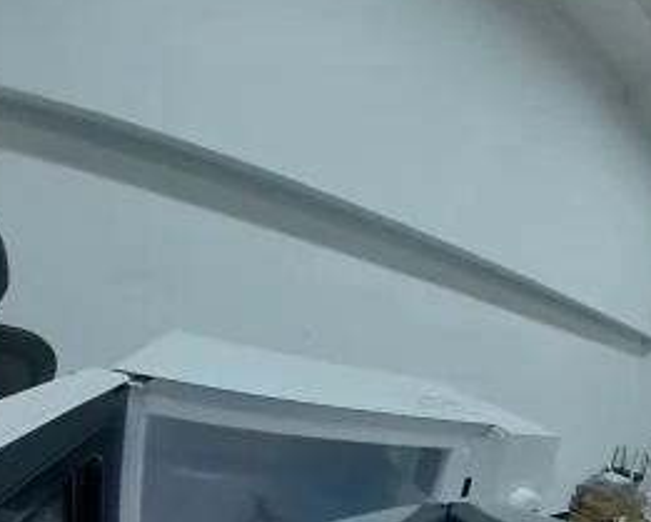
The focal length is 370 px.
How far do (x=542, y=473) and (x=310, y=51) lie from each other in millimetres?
1450

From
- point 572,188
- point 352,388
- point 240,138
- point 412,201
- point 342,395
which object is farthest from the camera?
point 572,188

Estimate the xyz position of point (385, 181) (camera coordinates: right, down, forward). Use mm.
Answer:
(212, -299, 1396)

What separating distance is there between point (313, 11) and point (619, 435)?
3043 mm

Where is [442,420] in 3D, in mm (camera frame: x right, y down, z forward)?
(107, 153, 327)

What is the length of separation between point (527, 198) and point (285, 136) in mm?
1101

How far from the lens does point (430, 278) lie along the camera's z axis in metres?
1.589

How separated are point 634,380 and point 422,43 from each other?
8.325 ft

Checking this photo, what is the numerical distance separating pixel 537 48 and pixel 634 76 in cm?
89.2

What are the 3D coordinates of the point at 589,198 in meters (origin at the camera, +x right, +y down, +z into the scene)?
(1.405, -0.397, 1.736)

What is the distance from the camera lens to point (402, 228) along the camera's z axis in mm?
1459

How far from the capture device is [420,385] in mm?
510

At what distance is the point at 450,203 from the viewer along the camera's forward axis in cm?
147.1

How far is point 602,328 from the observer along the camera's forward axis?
1.892 metres

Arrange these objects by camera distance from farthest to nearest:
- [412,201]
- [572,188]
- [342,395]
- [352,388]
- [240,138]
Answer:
[572,188], [412,201], [240,138], [352,388], [342,395]

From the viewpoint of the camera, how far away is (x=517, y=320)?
67.53 inches

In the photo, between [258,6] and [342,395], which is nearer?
[342,395]

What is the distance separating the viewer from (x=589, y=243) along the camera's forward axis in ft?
5.630

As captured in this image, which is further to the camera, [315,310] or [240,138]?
[315,310]

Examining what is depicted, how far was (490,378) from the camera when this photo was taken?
165.1cm

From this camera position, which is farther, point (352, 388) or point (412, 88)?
point (412, 88)

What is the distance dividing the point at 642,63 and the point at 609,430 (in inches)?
98.05

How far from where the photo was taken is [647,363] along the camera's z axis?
6.648 ft
